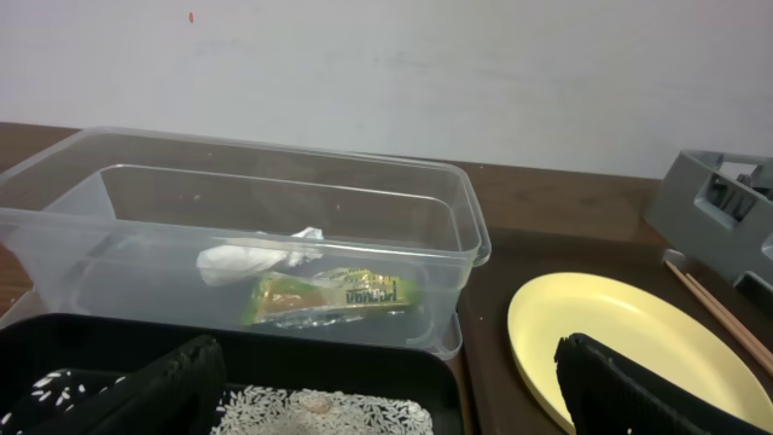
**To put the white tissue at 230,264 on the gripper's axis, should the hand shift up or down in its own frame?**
It's down.

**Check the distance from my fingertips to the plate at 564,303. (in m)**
0.312m.

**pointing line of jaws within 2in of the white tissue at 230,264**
no

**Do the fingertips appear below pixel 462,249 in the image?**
Yes.

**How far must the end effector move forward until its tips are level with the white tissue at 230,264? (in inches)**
Looks like 5.5in.

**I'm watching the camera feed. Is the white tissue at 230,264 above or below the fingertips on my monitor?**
In the picture, the white tissue at 230,264 is above the fingertips.

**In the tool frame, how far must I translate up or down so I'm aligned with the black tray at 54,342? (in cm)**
It's 10.2cm down in the gripper's frame.

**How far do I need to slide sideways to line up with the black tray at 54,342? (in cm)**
Best guess: 20.5cm to the left.

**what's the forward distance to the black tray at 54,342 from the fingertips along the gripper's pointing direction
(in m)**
Around 0.109m forward.

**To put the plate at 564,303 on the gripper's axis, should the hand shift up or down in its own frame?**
The gripper should go down.

